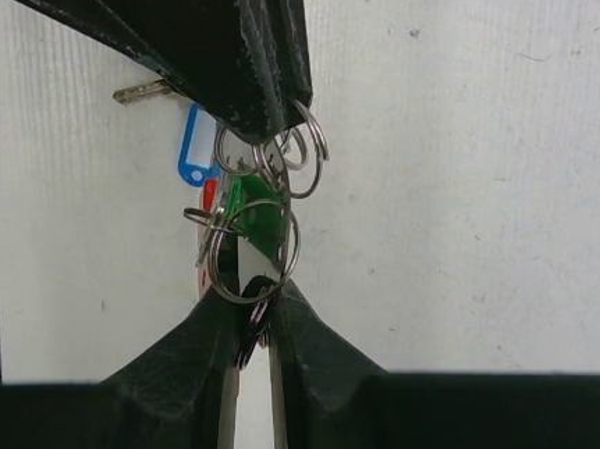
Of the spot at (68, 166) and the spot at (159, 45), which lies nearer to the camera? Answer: the spot at (159, 45)
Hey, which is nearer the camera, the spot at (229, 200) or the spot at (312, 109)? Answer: the spot at (229, 200)
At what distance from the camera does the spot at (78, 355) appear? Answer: approx. 0.300 meters
